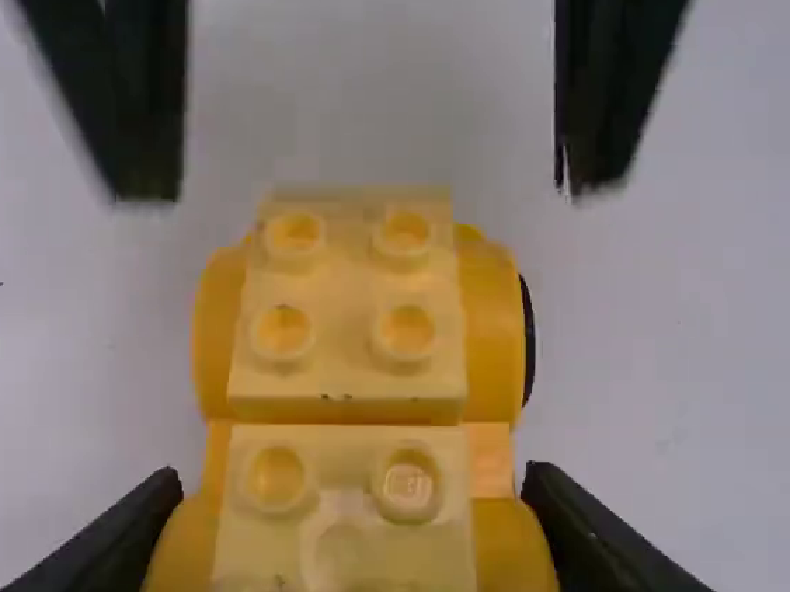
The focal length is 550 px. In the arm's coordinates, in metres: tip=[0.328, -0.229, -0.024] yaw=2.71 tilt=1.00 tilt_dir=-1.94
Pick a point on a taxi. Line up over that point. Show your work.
Taxi: pixel (496, 320)
Where the gripper would land: (355, 495)
Offset right in the image ≈ 0.025 m
Offset up in the image ≈ 0.022 m
Image right, in the arm's axes = (cos(yaw), sin(yaw)) = (cos(2.71), sin(2.71)) = (-0.908, 0.418)
Image up, in the arm's axes = (-sin(yaw), cos(yaw)) = (-0.418, -0.908)
Move = offset right × image right + offset up × image up = 0.025 × (-0.908, 0.418) + 0.022 × (-0.418, -0.908) = (-0.032, -0.010) m
New position = tip + move = (0.328, -0.229) + (-0.032, -0.010) = (0.296, -0.239) m
Length of the move = √((-0.032)² + (-0.010)²) = 0.034 m
Lined up before the move (within 0.02 m)? 0.034 ≥ 0.02, so no
